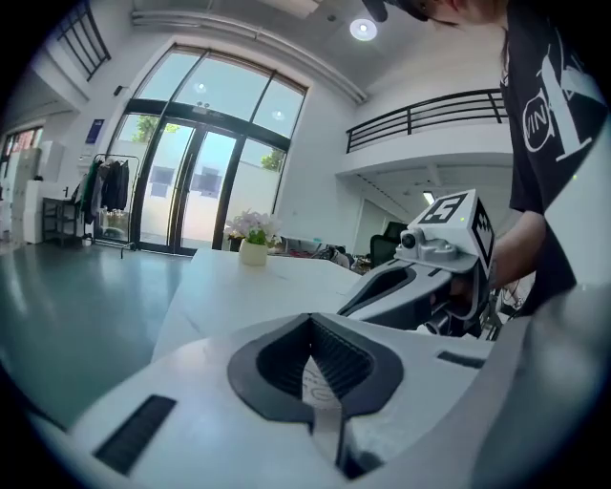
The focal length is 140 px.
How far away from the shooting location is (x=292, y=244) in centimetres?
258.8

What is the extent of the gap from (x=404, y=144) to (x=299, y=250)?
2671 millimetres

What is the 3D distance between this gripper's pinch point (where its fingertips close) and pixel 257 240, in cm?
43.7

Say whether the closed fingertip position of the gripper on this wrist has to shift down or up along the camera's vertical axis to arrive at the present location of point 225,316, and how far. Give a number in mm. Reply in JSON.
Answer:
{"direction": "down", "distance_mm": 71}

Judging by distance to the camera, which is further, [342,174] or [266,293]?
[342,174]

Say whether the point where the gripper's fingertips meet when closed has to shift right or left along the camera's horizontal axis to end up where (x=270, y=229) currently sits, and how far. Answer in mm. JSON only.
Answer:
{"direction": "left", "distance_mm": 134}

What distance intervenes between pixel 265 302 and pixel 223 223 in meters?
2.650

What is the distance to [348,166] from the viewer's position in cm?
300.1

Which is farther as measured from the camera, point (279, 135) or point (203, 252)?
point (279, 135)

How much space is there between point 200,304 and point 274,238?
1.024 feet

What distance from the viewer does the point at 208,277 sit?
0.322 meters

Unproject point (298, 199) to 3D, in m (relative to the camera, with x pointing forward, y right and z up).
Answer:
(2.917, -0.178, 0.918)

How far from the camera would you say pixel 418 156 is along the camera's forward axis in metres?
1.699

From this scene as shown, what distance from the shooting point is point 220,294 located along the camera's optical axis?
269 mm

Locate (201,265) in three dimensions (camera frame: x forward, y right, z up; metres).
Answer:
(0.373, -0.313, -0.068)

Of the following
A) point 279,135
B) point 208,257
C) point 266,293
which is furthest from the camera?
point 279,135

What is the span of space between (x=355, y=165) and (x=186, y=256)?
386.2 centimetres

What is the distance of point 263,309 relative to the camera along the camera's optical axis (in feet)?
0.861

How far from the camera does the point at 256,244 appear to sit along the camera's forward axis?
0.508 metres

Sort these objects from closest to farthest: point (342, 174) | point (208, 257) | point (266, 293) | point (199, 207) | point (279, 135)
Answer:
point (266, 293) < point (208, 257) < point (199, 207) < point (279, 135) < point (342, 174)

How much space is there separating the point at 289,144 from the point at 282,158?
1.149 feet

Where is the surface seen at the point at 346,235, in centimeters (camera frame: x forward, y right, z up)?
(384.0, 106.3, 21.6)

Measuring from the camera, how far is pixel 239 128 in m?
2.199

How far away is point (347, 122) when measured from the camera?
3.126 meters

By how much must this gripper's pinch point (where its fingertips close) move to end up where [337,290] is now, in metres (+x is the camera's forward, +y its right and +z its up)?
(0.337, 0.090, -0.100)

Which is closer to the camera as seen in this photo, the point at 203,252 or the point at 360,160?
the point at 203,252

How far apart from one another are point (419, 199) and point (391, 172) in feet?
5.764
